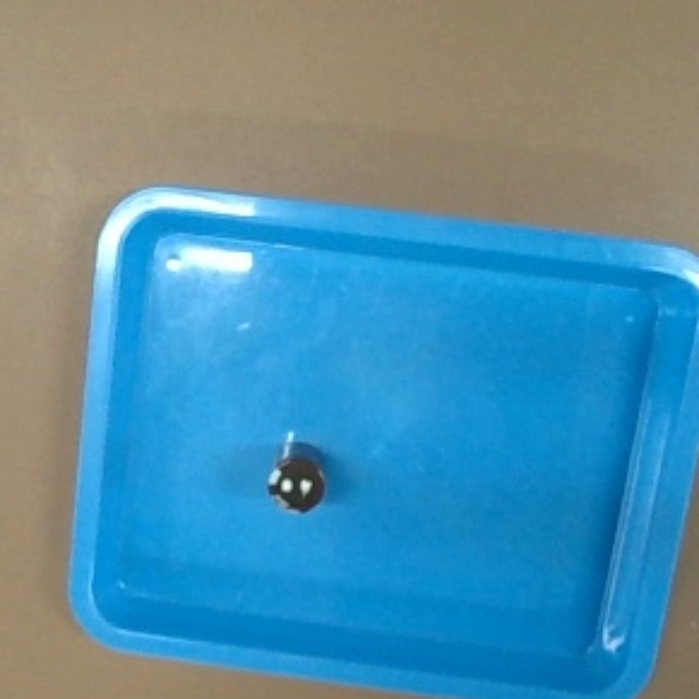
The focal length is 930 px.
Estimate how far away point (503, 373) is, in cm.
52.7
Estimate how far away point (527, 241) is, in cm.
48.4
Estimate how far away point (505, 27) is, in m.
0.50
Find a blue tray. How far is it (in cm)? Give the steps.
Position in the image: (493, 387)
Edges: (86, 415), (689, 487)
Apparent size = √((689 - 86)² + (487 - 415)²) = 607 px
Actual size ≈ 33.3 cm
Depth = focal length × actual size / apparent size = 930 × 33.3 / 607 = 51.0 cm
